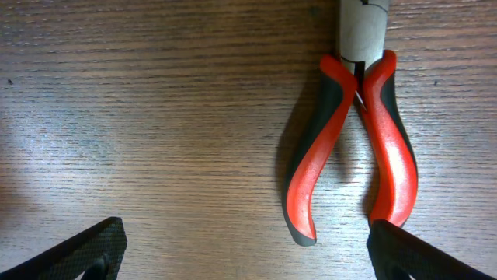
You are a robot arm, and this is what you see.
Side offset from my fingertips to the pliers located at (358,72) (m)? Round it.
Right by 0.03 meters
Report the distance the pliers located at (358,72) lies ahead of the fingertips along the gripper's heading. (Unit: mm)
5 millimeters
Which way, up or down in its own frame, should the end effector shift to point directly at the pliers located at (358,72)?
Up
